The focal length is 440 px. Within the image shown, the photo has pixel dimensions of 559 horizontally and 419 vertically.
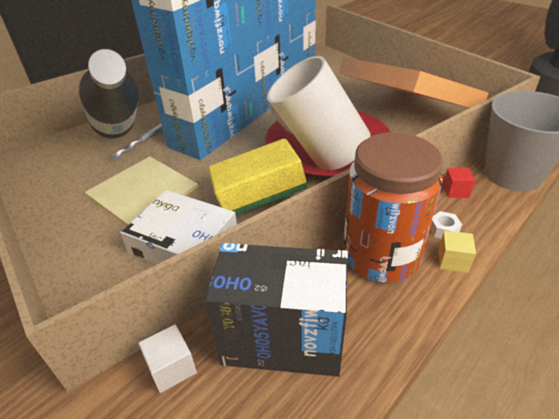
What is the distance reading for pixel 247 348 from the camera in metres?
0.32

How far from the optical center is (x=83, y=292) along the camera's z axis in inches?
15.67

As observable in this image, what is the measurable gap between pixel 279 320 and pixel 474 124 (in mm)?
349

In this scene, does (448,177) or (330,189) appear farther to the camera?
(448,177)

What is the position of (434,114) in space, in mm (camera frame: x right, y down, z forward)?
(220, -135, 618)

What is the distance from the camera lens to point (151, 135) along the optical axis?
0.59 m

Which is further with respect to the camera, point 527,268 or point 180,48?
point 527,268

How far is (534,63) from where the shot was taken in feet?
2.17

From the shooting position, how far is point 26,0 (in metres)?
1.62

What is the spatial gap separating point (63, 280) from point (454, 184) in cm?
40.9

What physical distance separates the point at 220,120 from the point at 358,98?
0.23m

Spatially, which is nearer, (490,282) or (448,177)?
(448,177)

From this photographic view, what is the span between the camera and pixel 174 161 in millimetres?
551

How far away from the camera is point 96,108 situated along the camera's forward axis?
448 mm

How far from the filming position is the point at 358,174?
34.5 cm

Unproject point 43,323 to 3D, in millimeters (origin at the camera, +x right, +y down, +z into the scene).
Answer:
(-156, 76, 288)

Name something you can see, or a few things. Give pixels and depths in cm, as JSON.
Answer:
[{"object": "sponge", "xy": [258, 177], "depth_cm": 43.5}, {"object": "block", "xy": [458, 182], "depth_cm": 47.1}, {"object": "mug", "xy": [318, 113], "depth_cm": 45.0}, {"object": "nut", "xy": [444, 221], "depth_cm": 44.8}]

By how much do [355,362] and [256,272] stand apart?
113 mm
